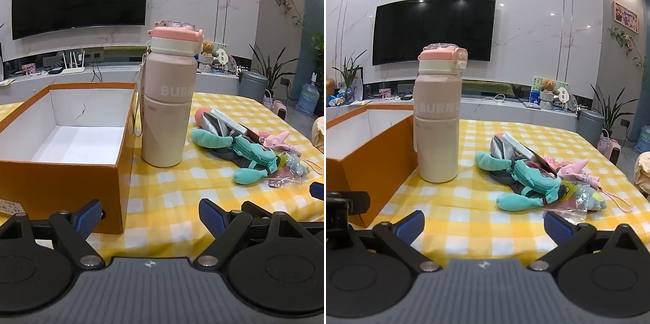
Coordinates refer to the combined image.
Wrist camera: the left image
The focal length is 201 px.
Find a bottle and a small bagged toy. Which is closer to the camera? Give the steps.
Bottle: pixel (169, 97), depth ≈ 27.2 cm
Small bagged toy: pixel (293, 166), depth ≈ 32.4 cm
Comparison: 27.2 < 32.4
Closer: bottle
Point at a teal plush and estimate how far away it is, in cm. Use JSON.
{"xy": [232, 144], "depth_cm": 37.4}
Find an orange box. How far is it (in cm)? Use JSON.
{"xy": [55, 147], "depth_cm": 37.5}
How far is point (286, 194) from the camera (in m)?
0.298
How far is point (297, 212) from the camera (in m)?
0.271
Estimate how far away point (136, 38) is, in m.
1.470
